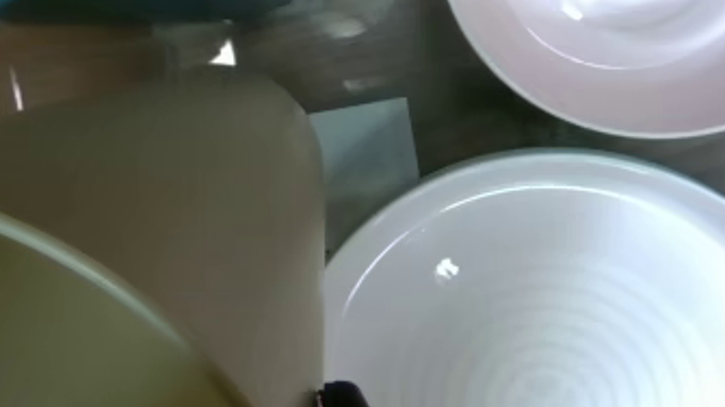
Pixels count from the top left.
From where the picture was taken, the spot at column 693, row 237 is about 231 millimeters away.
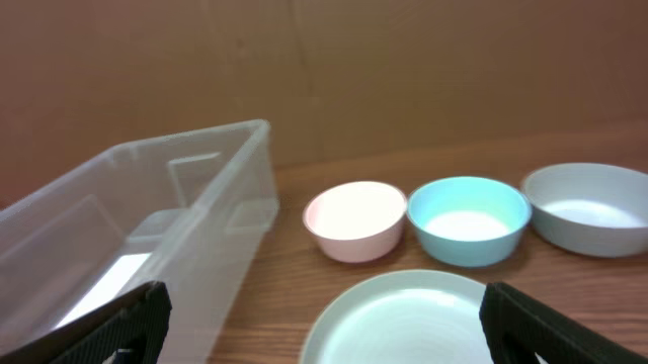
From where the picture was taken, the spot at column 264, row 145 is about 436 millimeters away.
